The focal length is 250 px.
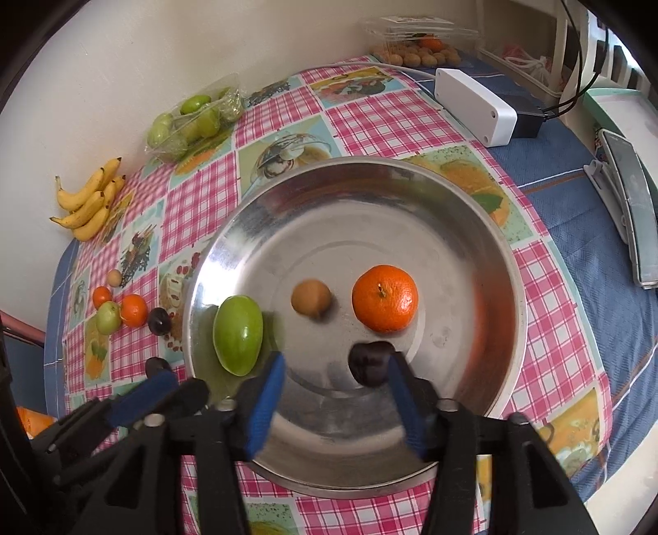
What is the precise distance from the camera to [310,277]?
19.2 centimetres

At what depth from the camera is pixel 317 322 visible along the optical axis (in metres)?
0.18

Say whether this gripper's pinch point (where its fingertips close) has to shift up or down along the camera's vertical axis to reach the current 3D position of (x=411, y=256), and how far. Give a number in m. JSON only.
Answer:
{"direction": "up", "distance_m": 0.061}

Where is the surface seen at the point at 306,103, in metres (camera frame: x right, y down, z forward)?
(-0.038, -0.255, 0.277)

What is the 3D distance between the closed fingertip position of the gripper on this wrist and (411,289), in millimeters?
58

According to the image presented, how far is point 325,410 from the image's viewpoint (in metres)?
0.16

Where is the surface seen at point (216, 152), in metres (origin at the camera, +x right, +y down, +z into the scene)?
(-0.163, -0.192, 0.289)

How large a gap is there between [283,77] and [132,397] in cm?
51.1

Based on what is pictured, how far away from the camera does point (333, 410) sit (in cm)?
15.6

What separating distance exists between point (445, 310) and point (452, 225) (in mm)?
59

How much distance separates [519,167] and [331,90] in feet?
0.88

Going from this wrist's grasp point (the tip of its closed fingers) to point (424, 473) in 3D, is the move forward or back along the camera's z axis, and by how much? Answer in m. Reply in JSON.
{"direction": "back", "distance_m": 0.028}

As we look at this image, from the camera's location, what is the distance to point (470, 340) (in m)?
0.14

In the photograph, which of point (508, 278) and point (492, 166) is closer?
point (508, 278)

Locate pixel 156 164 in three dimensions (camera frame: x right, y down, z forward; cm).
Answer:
(-34.6, -24.6, 36.1)

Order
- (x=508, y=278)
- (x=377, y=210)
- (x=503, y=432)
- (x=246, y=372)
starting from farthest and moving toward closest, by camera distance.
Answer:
1. (x=377, y=210)
2. (x=246, y=372)
3. (x=508, y=278)
4. (x=503, y=432)

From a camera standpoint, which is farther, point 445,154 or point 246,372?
point 445,154

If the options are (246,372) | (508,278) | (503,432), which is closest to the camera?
(503,432)

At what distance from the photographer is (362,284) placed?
146 millimetres

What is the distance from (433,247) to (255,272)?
0.14m

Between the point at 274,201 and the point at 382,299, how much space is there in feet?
0.41

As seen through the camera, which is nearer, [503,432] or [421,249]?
[503,432]

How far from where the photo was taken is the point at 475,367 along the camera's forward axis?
135 millimetres

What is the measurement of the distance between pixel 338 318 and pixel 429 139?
199mm

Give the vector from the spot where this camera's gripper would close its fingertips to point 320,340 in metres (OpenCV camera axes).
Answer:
(-0.010, -0.001, 0.045)

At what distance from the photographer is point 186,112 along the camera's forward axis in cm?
28.2

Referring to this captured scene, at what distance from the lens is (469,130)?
204 mm
